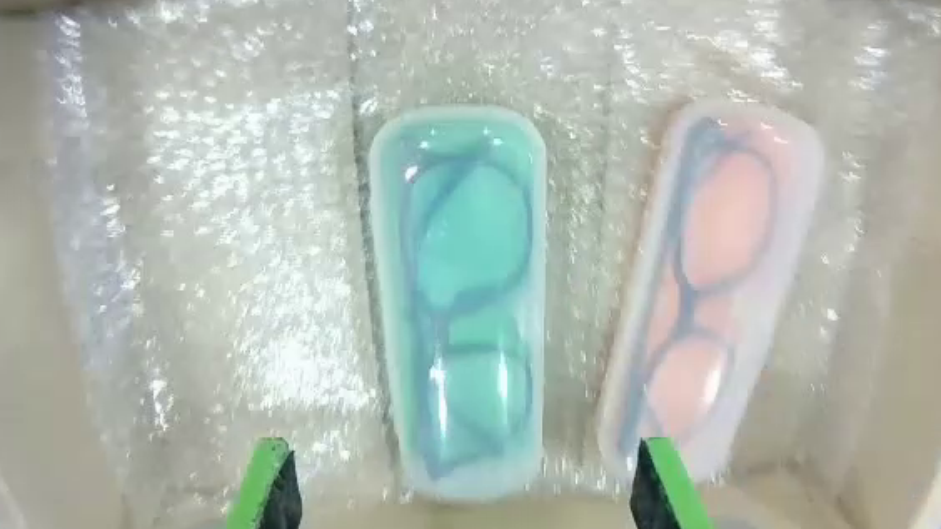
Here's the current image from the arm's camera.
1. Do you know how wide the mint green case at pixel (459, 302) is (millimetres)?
63 millimeters.
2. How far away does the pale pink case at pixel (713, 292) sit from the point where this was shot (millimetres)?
223 millimeters.
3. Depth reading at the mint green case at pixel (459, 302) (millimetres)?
220 millimeters.
